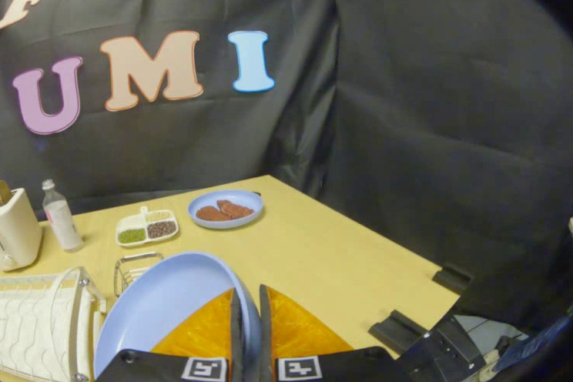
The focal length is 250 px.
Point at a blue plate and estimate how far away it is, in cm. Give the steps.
Position in the image: (246, 199)
Edge pixels: (188, 211), (262, 207)
Span in the image = √((262 − 188)² + (211 − 207)²) = 74 px
Actual span ≈ 19.8 cm
Distance = focal length × actual span ÷ span in the image = 250 × 19.8 ÷ 74 = 66.9 cm
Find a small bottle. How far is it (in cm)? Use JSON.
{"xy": [55, 202], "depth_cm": 43.9}
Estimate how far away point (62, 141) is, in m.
0.683
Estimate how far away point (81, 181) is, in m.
0.756
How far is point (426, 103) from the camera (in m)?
0.683
